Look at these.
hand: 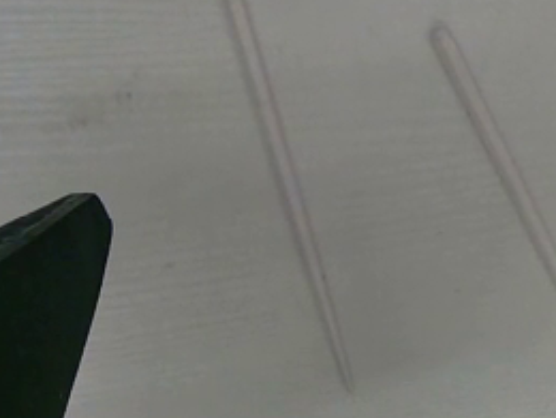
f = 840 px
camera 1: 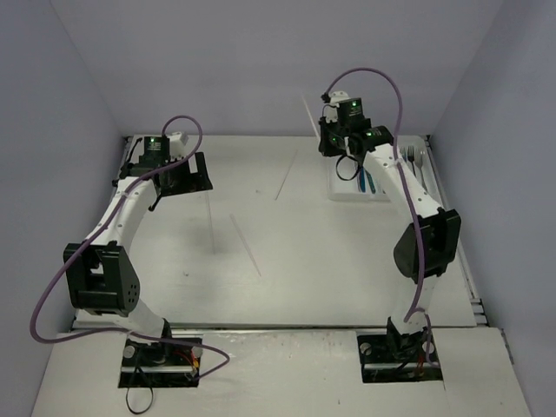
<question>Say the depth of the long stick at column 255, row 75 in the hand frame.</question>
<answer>0.289 metres</answer>
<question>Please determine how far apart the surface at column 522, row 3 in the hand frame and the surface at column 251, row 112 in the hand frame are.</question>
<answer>0.110 metres</answer>
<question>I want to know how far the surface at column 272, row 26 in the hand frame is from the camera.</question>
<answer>0.287 metres</answer>
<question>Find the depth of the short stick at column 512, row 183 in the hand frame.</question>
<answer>0.319 metres</answer>
